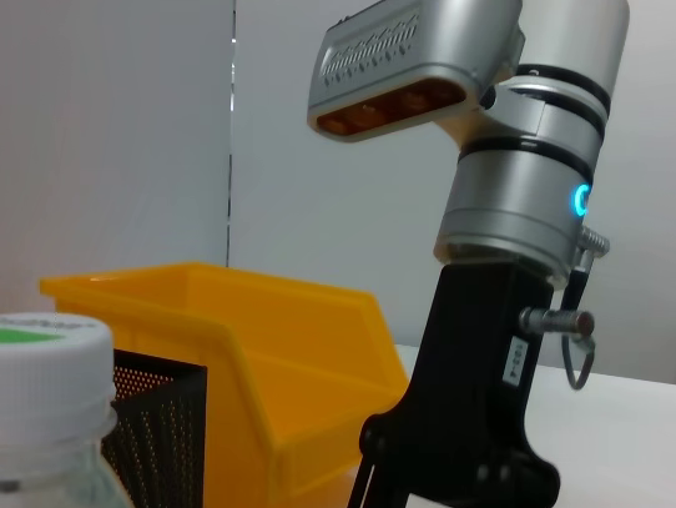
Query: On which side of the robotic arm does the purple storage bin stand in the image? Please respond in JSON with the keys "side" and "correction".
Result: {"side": "left", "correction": "The storage bin is yellow-orange, not purple."}
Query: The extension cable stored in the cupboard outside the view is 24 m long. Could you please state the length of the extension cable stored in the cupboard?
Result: The extension cable is 24 m long.
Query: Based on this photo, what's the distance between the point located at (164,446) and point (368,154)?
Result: Between the point located at (164,446) and point (368,154), the distance is 58.8 centimeters.
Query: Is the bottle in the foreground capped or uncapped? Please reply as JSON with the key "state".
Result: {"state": "capped"}
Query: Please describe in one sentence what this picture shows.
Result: The picture shows a silver robotic arm with a black gripper on a white surface, alongside a plastic storage bin, a perforated container and a bottle, with pale walls behind them.
